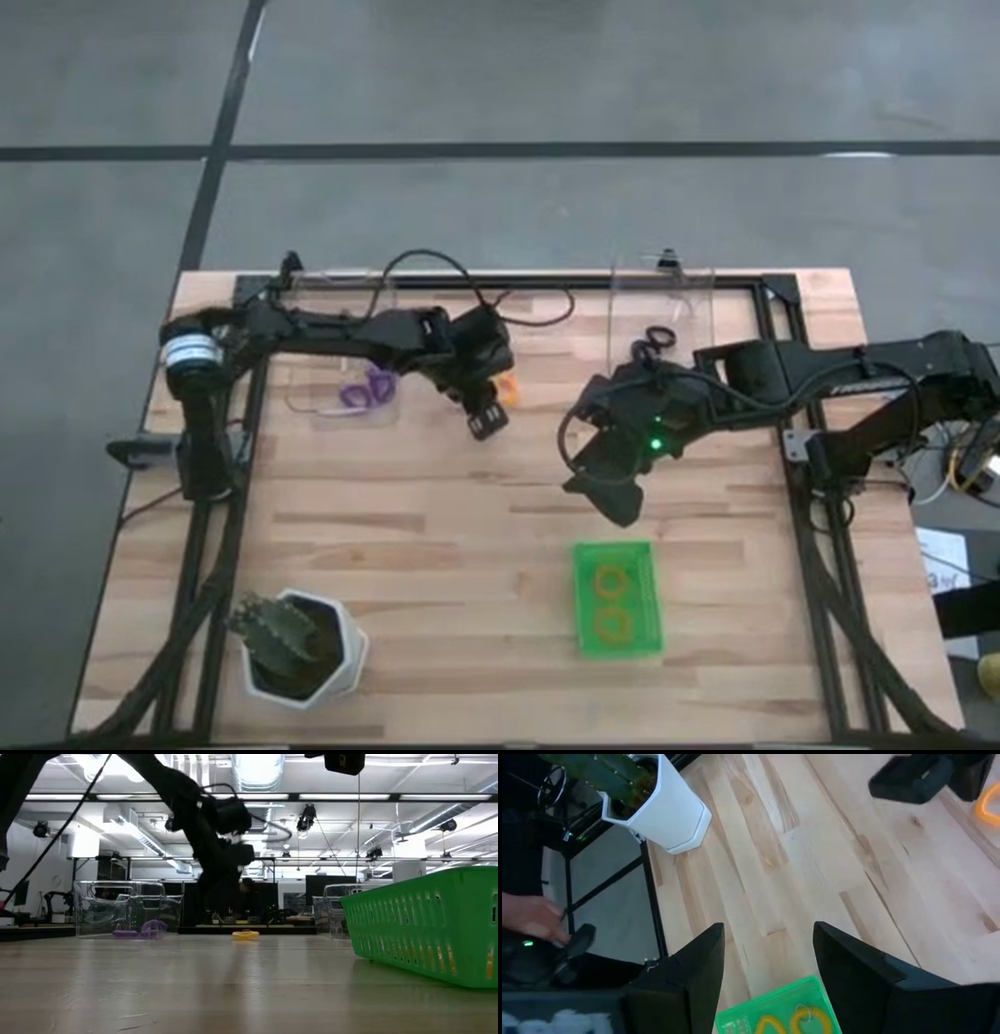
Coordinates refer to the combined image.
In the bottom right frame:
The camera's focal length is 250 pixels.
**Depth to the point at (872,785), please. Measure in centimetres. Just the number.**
22.7

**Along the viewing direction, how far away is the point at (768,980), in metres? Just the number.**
0.373

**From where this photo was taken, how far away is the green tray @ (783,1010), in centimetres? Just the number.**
35.1

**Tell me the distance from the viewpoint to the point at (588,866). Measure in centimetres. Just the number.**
217.6

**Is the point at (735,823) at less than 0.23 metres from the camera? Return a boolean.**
False

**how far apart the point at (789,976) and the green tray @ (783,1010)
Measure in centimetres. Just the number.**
4.7

